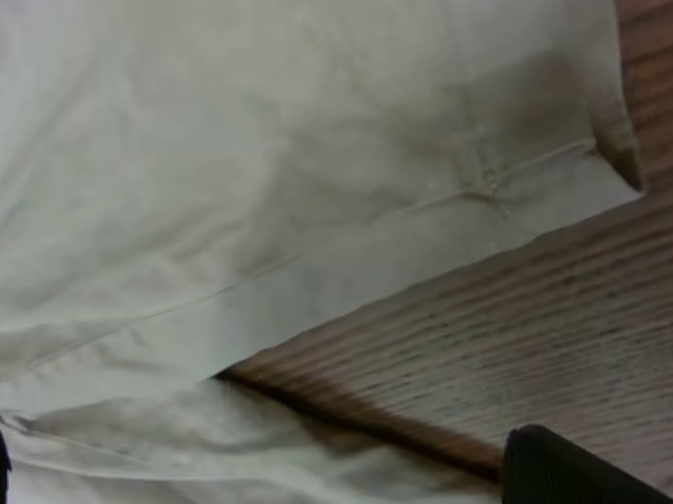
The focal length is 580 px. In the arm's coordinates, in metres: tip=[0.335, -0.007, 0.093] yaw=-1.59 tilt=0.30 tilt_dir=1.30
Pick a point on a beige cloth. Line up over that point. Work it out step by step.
Beige cloth: at (86, 148)
Going straight down, the gripper lands at: (346, 244)
Error right in the picture ≈ -0.094 m
Error up in the picture ≈ 0.026 m
Picture right, in the arm's axes = (cos(yaw), sin(yaw)) = (cos(-1.59), sin(-1.59)) = (-0.019, -1.000)
Picture up, in the arm's axes = (-sin(yaw), cos(yaw)) = (1.000, -0.019)
Move = error right × picture right + error up × picture up = -0.094 × (-0.019, -1.000) + 0.026 × (1.000, -0.019) = (0.028, 0.094) m
Target = tip + move = (0.335, -0.007) + (0.028, 0.094) = (0.363, 0.087) m
Length of the move = √(0.028² + 0.094²) = 0.098 m
Lined up before moving (within 0.02 m)? 0.098 ≥ 0.02, so no
